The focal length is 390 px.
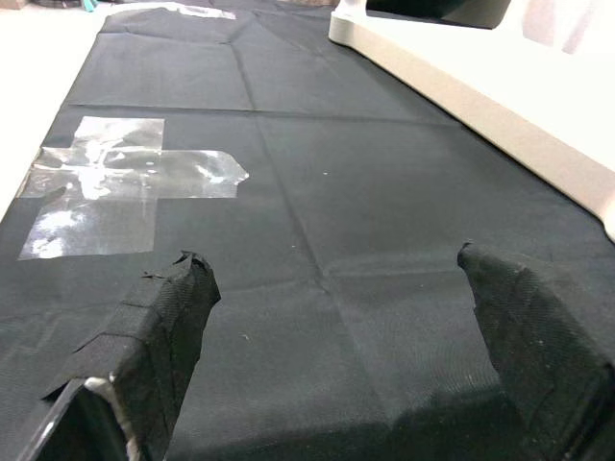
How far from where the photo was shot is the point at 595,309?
0.066m

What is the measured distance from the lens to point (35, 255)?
18.3 centimetres

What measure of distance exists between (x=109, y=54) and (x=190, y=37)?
11.6cm

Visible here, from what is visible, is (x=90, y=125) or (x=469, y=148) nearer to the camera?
(x=90, y=125)

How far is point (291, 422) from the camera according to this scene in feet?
0.472

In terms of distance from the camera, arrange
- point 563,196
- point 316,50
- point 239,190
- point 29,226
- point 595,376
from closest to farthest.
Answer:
point 595,376
point 29,226
point 239,190
point 563,196
point 316,50

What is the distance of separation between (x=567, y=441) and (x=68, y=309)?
0.568 ft

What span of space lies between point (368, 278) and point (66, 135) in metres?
0.225

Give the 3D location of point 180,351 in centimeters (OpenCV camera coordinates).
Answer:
(-2.6, 2.4, 7.8)

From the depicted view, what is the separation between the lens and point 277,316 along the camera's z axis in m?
0.178

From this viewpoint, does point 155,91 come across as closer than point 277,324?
No

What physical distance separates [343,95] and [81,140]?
254mm

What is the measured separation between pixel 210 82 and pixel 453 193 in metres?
0.249

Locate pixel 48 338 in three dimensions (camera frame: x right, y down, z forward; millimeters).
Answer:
(-101, 41, 151)

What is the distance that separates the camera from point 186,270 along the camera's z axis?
8.5 centimetres

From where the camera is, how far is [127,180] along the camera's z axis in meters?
0.239

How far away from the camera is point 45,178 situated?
23.1cm

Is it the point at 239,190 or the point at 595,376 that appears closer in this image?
the point at 595,376

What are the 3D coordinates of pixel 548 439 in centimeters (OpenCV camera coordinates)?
(4.2, 3.7, 7.0)

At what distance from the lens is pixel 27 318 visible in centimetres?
15.6

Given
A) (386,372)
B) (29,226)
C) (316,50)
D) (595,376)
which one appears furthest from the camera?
(316,50)

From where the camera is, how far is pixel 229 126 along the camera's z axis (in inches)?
12.30

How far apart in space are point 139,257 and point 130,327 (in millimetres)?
137
